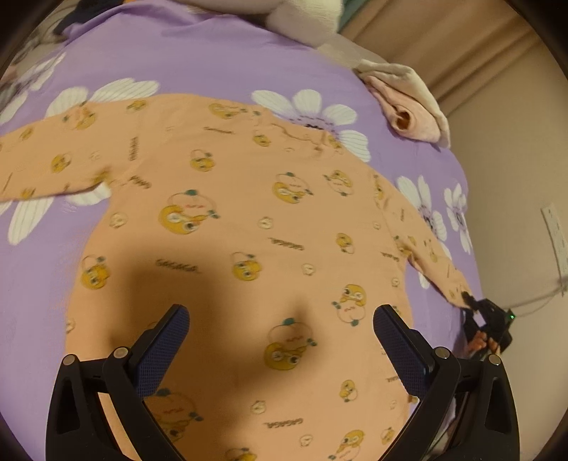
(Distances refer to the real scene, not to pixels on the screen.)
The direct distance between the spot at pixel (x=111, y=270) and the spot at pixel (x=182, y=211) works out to 7.5 centimetres.
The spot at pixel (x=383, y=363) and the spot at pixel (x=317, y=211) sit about 19.0 centimetres from each other.
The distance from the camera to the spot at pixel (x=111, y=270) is 11.8 centimetres.
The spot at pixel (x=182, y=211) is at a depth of 16.5 centimetres.
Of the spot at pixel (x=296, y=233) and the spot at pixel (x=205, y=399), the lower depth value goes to the spot at pixel (x=205, y=399).
